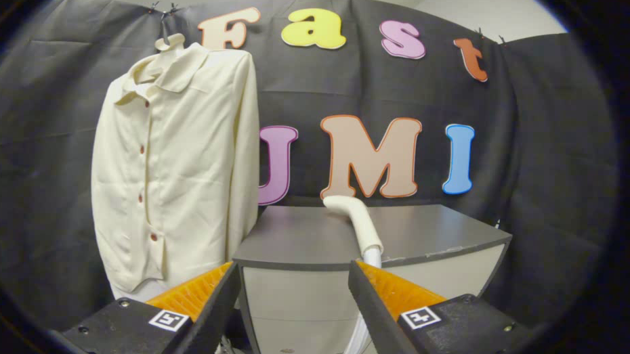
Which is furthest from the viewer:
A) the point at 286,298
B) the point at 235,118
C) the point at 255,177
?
the point at 255,177

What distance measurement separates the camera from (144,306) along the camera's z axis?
59mm

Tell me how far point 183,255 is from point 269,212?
259 mm

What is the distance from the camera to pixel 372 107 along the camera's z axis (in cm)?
69.7

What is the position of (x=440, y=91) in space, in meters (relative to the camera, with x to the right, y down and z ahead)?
(0.491, -0.378, 0.697)

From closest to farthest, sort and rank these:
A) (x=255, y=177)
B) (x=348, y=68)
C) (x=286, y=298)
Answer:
(x=286, y=298) < (x=255, y=177) < (x=348, y=68)

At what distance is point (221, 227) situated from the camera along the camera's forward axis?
0.33m

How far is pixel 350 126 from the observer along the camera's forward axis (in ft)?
2.29

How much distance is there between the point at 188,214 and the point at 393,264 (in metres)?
0.34

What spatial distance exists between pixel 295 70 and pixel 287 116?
0.19 metres

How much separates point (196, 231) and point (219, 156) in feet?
0.49

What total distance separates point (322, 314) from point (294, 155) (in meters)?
0.53

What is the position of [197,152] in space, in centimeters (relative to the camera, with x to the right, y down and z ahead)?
(-18.7, -4.5, 31.8)

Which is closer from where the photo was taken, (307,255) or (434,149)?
(307,255)

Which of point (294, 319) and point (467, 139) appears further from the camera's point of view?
point (467, 139)

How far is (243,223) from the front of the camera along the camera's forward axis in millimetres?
376

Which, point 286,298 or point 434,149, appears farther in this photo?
point 434,149

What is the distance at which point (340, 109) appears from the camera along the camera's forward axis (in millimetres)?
690

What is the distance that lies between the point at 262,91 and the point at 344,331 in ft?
2.53

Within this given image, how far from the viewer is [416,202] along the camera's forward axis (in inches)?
29.71

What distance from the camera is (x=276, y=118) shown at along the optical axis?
0.68 m

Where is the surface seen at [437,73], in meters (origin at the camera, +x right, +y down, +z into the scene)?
(0.494, -0.467, 0.688)

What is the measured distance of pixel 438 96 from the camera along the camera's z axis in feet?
2.29
